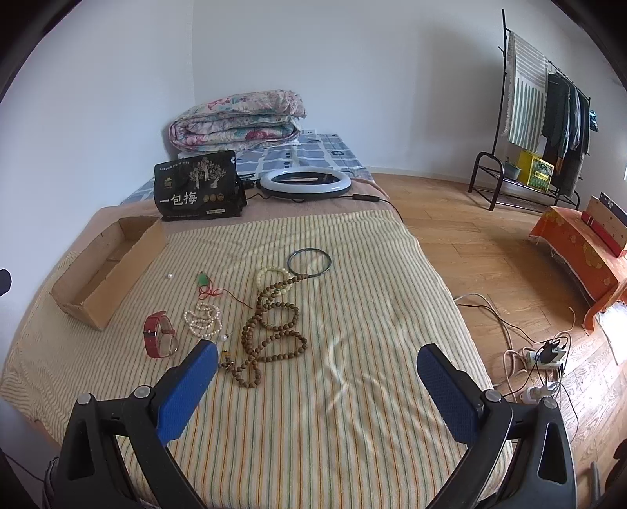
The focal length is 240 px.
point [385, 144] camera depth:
1592mm.
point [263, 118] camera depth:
1033mm.
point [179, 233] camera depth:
465mm.
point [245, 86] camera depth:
1241mm.
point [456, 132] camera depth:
1470mm.
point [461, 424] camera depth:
59mm.
